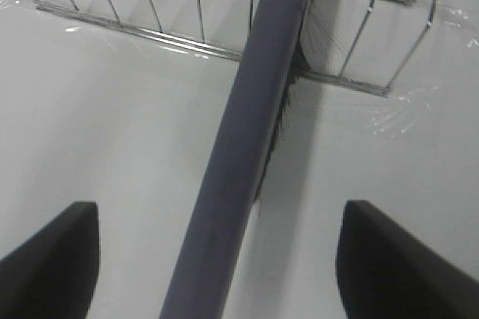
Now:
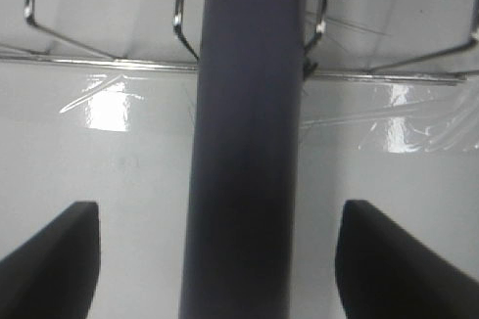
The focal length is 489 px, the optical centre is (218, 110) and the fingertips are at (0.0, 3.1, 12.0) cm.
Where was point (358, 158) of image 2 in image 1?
[327, 130]
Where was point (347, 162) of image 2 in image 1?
[320, 131]
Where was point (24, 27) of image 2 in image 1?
[156, 22]
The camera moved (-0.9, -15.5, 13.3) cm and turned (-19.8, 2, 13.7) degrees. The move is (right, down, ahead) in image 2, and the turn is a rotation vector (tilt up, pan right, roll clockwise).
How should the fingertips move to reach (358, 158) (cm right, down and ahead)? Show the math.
In image 1: (327, 130)
Lens distortion: small
Corrected for the turn = (327, 130) rotated by (19.8, -2, -13.7) degrees = (296, -68)
Shift in y = -68 - 158 = -226 px
Pixels from centre = -68 - 110 = -178 px
Depth = (focal length * move down - pixels from centre * move ahead) / shift = (489 * (-15.5) - (-178) * 13.3) / (-226) = (-7579.5 - (-2367.4)) / (-226) = -5212.1 / (-226) = 23.1 cm
Right of the camera = (x - centre x) * depth / focal length = (358 - 218) * 23.1 / 489 = 6.6 cm
Down from the camera = (y - centre y) * depth / focal length = (158 - 110) * 23.1 / 489 = 2.3 cm
From the fingertips = (right, down, depth) - fingertips = (6.6, 2.3, 23.1) - (0.0, 3.1, 12.0) = (6.6, -0.8, 11.1) cm
Would closing now pinch that exact spot? no
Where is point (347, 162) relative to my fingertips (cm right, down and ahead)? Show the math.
In image 1: (320, 131)
Lens distortion: small
Corrected for the turn = (320, 131) rotated by (19.8, -2, -13.7) degrees = (289, -65)
Shift in y = -65 - 162 = -227 px
Pixels from centre = -65 - 110 = -175 px
Depth = (focal length * move down - pixels from centre * move ahead) / shift = (489 * (-15.5) - (-175) * 13.3) / (-227) = (-7579.5 - (-2327.5)) / (-227) = -5252 / (-227) = 23.1 cm
Right of the camera = (x - centre x) * depth / focal length = (347 - 218) * 23.1 / 489 = 6.1 cm
Down from the camera = (y - centre y) * depth / focal length = (162 - 110) * 23.1 / 489 = 2.5 cm
From the fingertips = (right, down, depth) - fingertips = (6.1, 2.5, 23.1) - (0.0, 3.1, 12.0) = (6.1, -0.6, 11.1) cm
Would closing now pinch that exact spot? no
